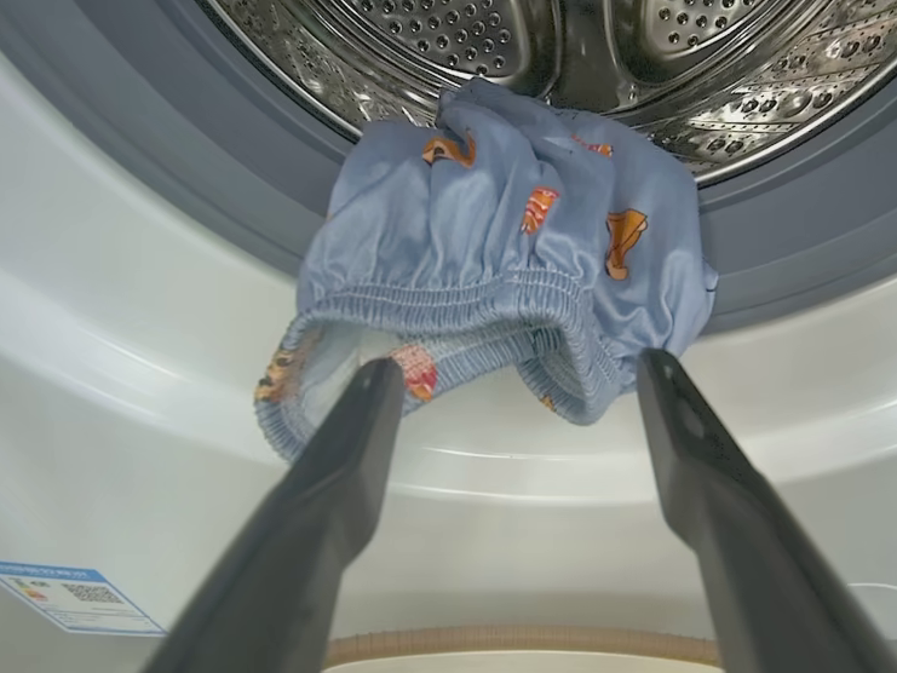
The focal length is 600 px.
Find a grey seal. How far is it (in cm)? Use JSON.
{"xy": [827, 194], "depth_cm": 21.1}
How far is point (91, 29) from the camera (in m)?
0.143
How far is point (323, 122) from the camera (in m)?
0.237
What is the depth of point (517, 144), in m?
0.181
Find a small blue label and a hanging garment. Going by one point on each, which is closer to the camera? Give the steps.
Small blue label: at (65, 597), depth ≈ 31.4 cm
Hanging garment: at (501, 256), depth ≈ 15.8 cm
Comparison: 15.8 < 31.4
Closer to the camera: hanging garment
